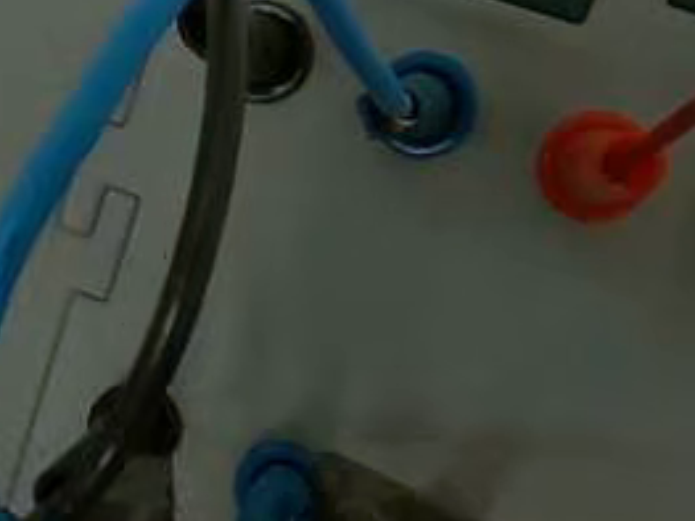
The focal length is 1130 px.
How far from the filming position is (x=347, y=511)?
120mm

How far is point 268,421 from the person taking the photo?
0.165 m

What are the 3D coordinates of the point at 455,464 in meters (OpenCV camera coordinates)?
(0.015, 0.029, 0.162)

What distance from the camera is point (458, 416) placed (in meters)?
0.161

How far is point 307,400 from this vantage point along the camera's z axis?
0.164m

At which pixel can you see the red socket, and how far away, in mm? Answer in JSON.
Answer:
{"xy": [595, 167], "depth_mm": 151}

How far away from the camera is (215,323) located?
164mm

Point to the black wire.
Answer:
(210, 197)

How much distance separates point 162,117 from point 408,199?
3.7cm

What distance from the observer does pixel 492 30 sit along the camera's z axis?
155 millimetres

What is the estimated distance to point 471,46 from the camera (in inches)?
6.11

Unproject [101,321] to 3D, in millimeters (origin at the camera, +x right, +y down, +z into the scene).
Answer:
(-37, 9, 166)

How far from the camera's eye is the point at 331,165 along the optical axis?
0.523 feet

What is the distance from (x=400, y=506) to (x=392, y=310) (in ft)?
0.149

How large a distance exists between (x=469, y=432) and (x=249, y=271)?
0.126ft
